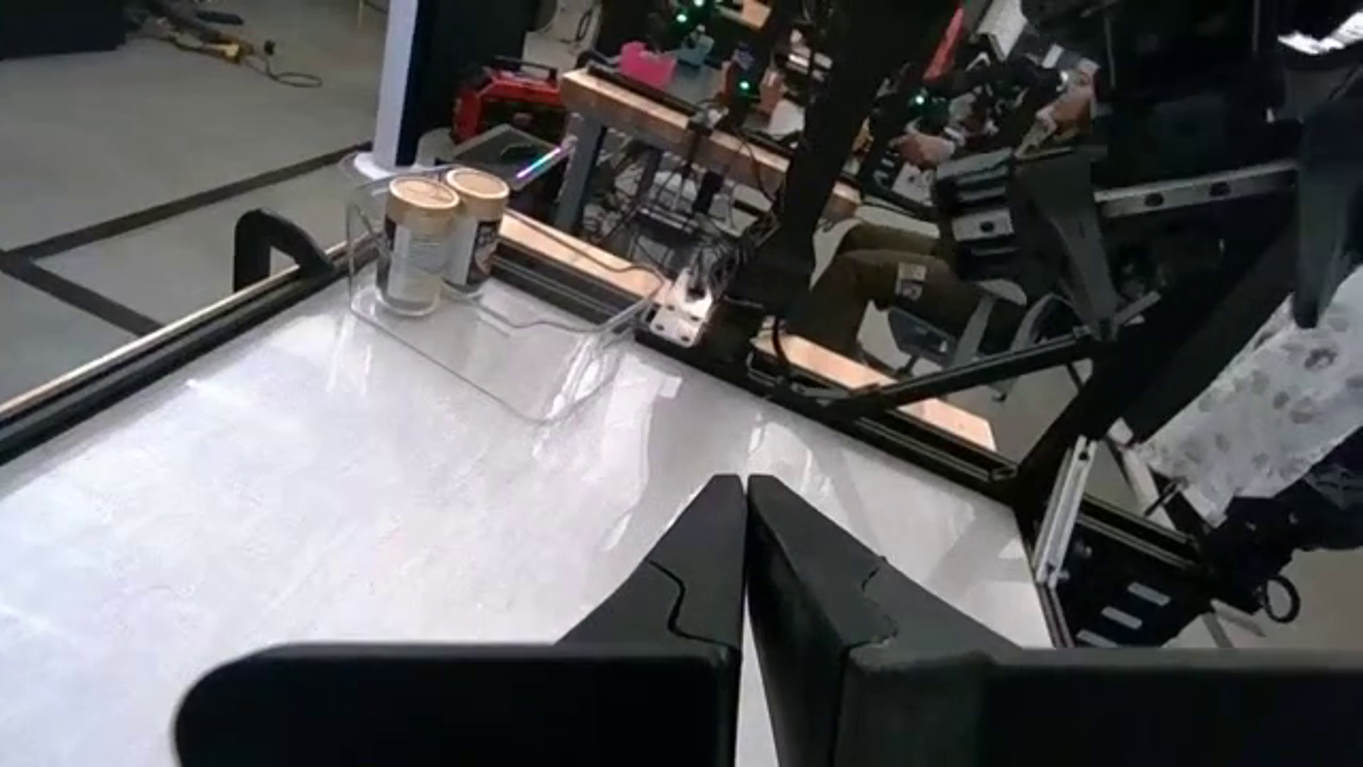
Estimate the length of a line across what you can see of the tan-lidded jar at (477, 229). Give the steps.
True size ≈ 11.4 cm
Edges: (477, 171), (477, 288)
Apparent size = 288 - 171 = 117 px
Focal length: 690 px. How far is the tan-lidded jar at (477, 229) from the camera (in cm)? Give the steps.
Depth = focal length × true size / apparent size = 690 × 11.4 / 117 = 67.2 cm
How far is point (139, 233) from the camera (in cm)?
202.0
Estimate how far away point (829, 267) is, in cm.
218.5
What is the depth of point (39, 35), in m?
2.603
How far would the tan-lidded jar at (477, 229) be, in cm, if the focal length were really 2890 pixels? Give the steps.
Depth = focal length × true size / apparent size = 2890 × 11.4 / 117 = 281.6 cm
